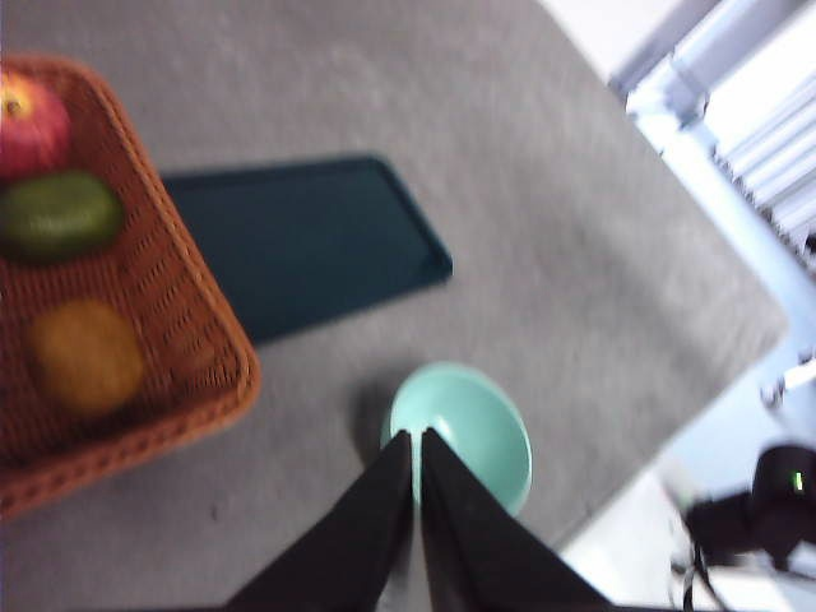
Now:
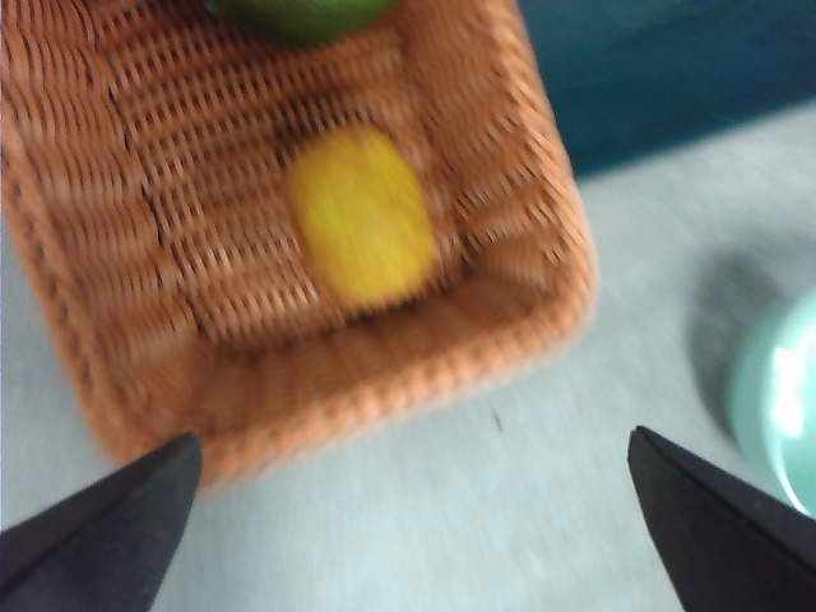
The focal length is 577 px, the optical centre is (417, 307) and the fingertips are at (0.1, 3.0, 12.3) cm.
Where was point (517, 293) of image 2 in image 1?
[207, 395]
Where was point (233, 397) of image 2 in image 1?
out of view
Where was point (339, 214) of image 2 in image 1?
[67, 343]
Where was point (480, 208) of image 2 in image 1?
[180, 353]
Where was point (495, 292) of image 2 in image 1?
[193, 399]
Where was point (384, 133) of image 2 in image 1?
[105, 305]
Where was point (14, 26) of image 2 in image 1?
out of view
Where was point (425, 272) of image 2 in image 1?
[136, 383]
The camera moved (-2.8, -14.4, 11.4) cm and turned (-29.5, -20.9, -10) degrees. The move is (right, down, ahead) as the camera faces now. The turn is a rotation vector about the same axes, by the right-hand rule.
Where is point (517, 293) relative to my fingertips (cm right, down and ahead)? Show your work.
Same point in image 1: (207, 395)
Lens distortion: small
Without the rotation = (207, 395) rotated by (29.5, 20.9, 10) degrees = (438, 69)
Disparity in y = 69 - 293 = -224 px
Pixels from centre = 69 - 307 = -238 px
Depth = (focal length * move down - pixels from centre * move ahead) / disparity = (577 * (-14.4) - (-238) * 11.4) / (-224) = (-8308.8 - (-2713.2)) / (-224) = -5595.6 / (-224) = 25.0 cm
Right of the camera = (x - centre x) * depth / focal length = (517 - 417) * 25.0 / 577 = 4.3 cm
Down from the camera = (y - centre y) * depth / focal length = (293 - 307) * 25.0 / 577 = -0.6 cm
Offset = (right, down, depth) - fingertips = (4.3, -0.6, 25.0) - (0.1, 3.0, 12.3) = (4.2, -3.6, 12.7) cm
Would closing now pinch that exact spot? no
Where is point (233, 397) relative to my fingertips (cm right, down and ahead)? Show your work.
Same point in image 1: out of view, so can't triangulate
Depth by eye: about 23.1 cm
Right of the camera = (x - centre x) * depth / focal length = (233 - 417) * 23.1 / 577 = -7.4 cm
Down from the camera = (y - centre y) * depth / focal length = (397 - 307) * 23.1 / 577 = 3.6 cm
Offset = (right, down, depth) - fingertips = (-7.4, 3.6, 23.1) - (0.1, 3.0, 12.3) = (-7.5, 0.6, 10.8) cm
Would closing now pinch that exact spot? no
